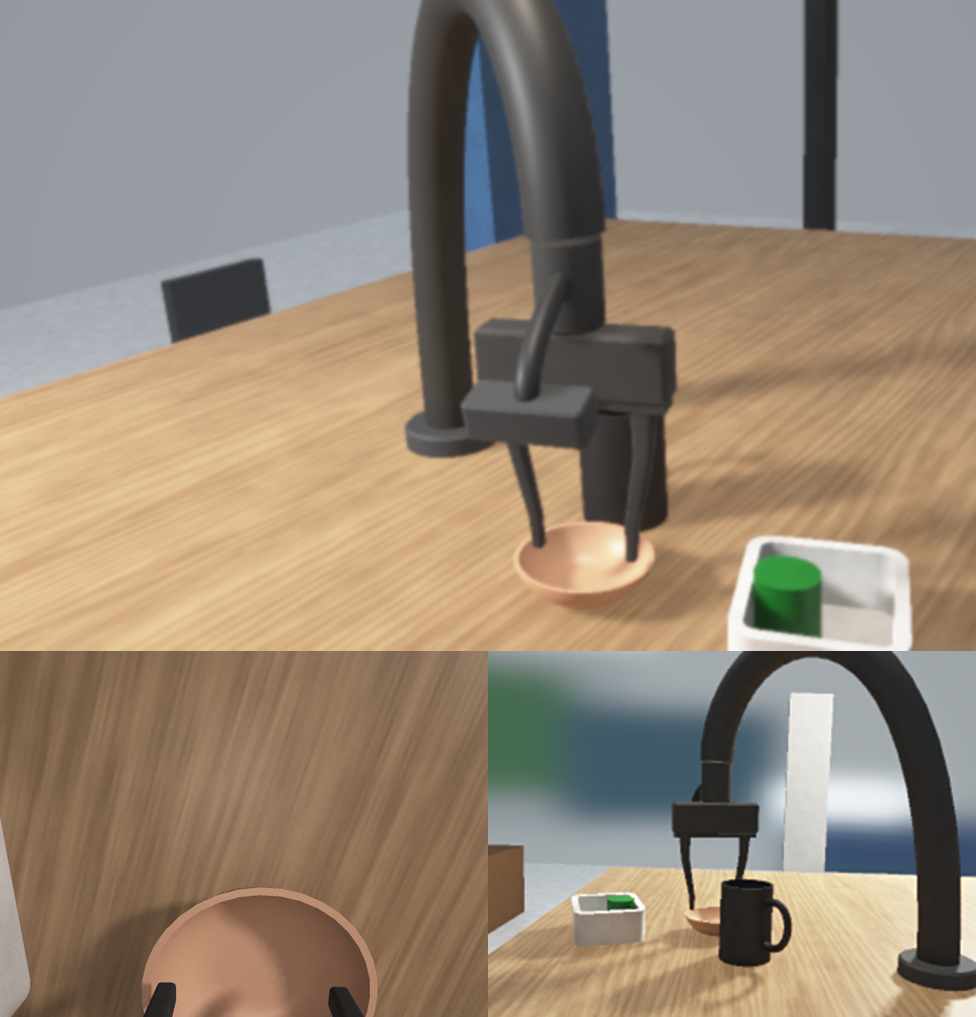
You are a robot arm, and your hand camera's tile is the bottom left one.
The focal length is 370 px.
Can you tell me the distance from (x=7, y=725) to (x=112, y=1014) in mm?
138

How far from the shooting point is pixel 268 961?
16.9cm

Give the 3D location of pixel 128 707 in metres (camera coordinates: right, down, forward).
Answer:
(-0.046, -0.050, 0.145)

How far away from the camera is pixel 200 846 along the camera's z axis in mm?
159

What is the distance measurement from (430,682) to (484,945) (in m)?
0.121

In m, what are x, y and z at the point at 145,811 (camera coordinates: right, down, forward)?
(-0.042, -0.009, 0.155)

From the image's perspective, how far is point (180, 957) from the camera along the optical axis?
160 mm

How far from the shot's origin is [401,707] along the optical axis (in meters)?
0.149

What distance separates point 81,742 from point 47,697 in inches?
0.81

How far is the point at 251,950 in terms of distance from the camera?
16.7 cm

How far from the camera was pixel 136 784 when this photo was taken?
0.152m

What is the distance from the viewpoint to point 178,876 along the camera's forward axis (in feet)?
0.531

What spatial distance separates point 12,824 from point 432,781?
178 millimetres

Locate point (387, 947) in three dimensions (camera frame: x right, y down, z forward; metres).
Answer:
(0.066, 0.053, 0.174)

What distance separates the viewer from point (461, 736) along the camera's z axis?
0.152m

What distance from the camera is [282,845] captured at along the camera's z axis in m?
0.160

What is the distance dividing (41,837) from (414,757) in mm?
160
